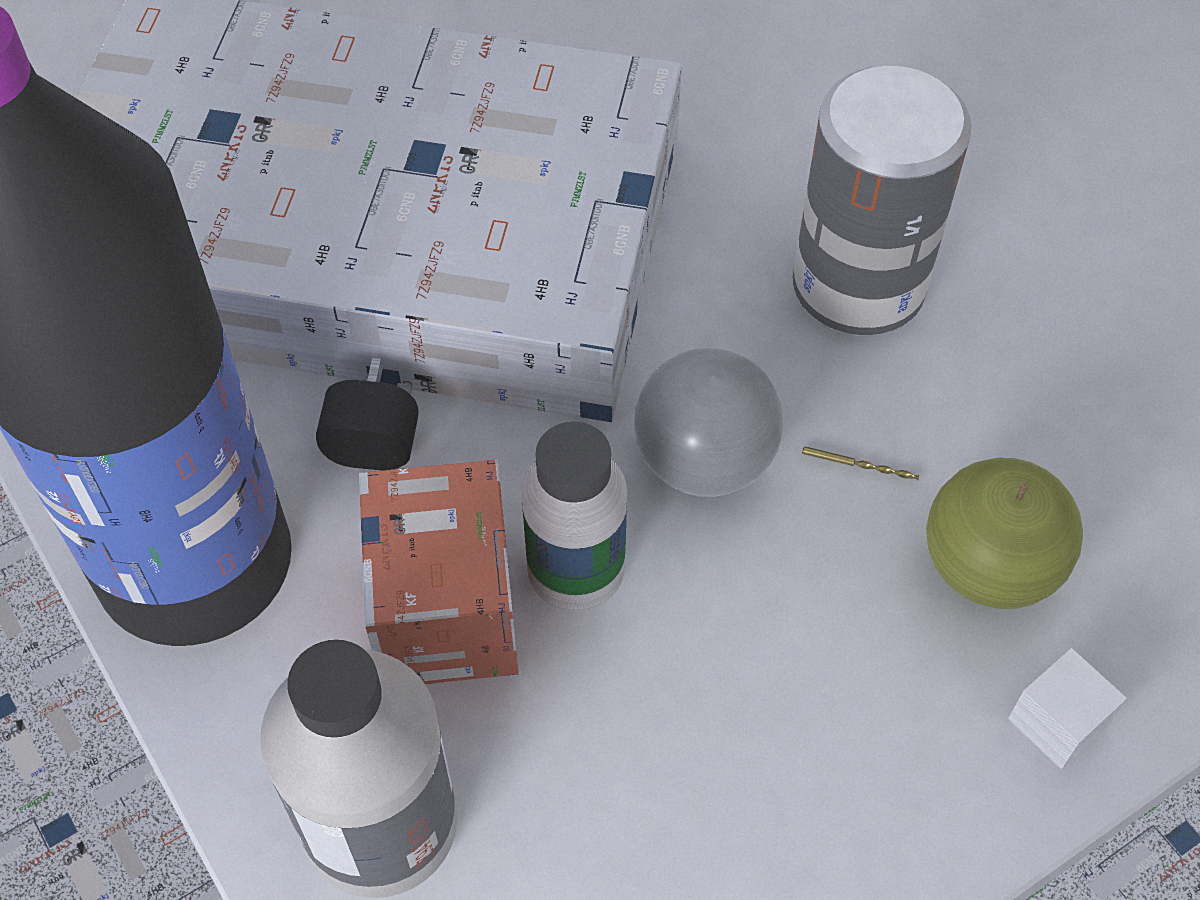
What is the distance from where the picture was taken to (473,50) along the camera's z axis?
811 millimetres

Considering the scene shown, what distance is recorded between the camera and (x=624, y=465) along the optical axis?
2.452 feet

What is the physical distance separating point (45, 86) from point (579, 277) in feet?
0.972

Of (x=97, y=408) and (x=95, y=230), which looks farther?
(x=97, y=408)

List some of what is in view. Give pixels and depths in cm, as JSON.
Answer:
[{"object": "box", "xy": [405, 192], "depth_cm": 76.1}, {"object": "charger", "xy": [368, 422], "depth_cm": 71.6}]

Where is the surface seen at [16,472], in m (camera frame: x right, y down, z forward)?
(-0.270, 0.010, 0.745)

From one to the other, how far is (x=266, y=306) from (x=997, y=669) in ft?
1.188

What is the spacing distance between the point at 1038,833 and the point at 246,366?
418mm

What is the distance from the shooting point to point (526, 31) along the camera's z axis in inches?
35.36

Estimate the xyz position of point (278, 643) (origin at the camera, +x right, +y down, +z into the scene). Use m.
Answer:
(-0.139, 0.084, 0.699)

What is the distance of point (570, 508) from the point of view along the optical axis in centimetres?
64.4

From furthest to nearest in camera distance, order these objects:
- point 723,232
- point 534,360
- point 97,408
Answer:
point 723,232
point 534,360
point 97,408

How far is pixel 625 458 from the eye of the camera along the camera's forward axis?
749mm

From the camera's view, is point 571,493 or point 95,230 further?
point 571,493

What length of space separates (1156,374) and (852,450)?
15.6cm

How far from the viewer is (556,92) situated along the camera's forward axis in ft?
2.609

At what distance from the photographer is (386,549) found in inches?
25.72

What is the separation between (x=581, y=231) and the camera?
2.455 feet
